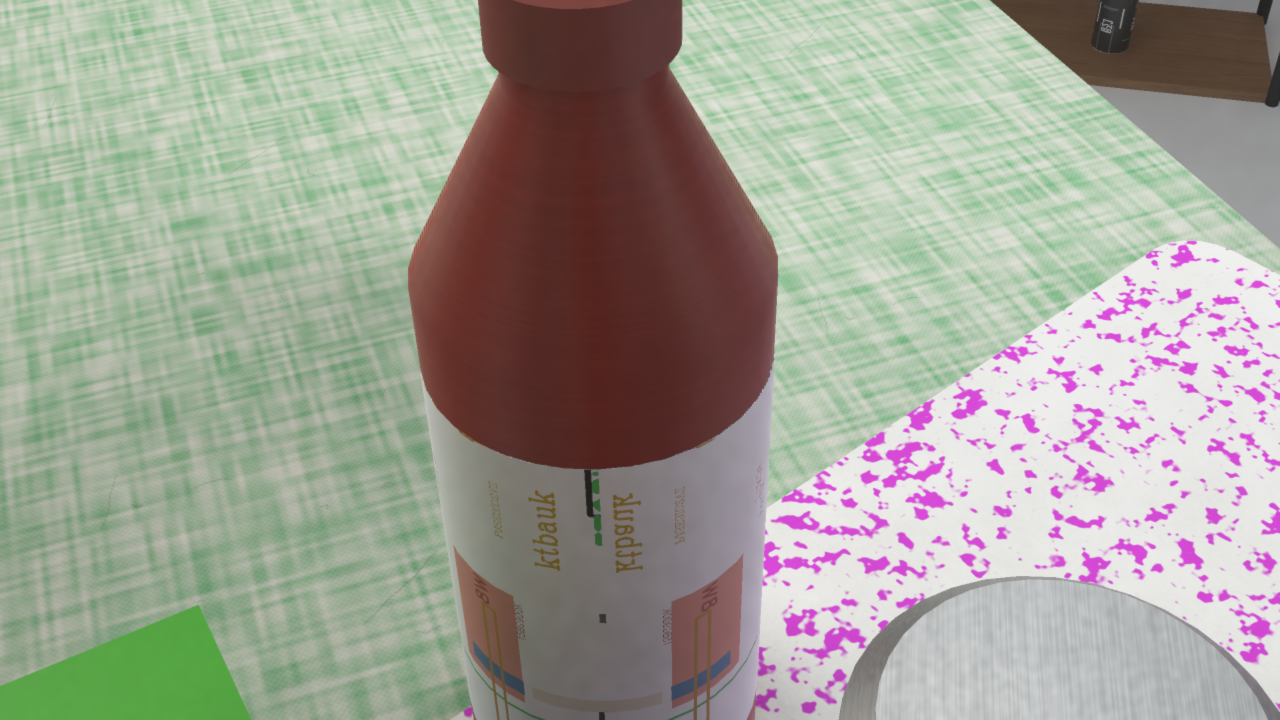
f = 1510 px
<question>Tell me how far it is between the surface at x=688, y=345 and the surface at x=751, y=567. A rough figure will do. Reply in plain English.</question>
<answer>Between the surface at x=688, y=345 and the surface at x=751, y=567, the distance is 7 cm.</answer>
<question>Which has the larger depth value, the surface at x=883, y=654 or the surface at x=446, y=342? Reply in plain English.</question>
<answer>Comparing the surface at x=883, y=654 with the surface at x=446, y=342, the object at greater depth is the surface at x=446, y=342.</answer>
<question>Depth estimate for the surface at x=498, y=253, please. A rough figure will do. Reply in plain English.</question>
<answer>The surface at x=498, y=253 has a depth from the camera of 23 cm.</answer>
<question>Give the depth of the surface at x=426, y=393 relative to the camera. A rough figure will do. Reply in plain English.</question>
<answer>The surface at x=426, y=393 sits 26 cm from the camera.</answer>
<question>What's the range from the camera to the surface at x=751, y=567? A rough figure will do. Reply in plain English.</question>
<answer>The surface at x=751, y=567 is at a depth of 28 cm.</answer>
